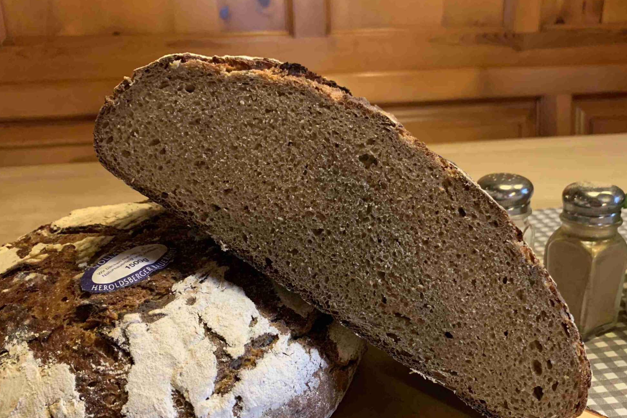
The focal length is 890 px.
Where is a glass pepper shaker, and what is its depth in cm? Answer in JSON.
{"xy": [589, 256], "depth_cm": 59.6}
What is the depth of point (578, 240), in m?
0.602
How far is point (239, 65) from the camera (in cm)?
45.8
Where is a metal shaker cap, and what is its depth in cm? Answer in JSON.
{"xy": [593, 204], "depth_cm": 58.4}
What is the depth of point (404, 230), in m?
0.462
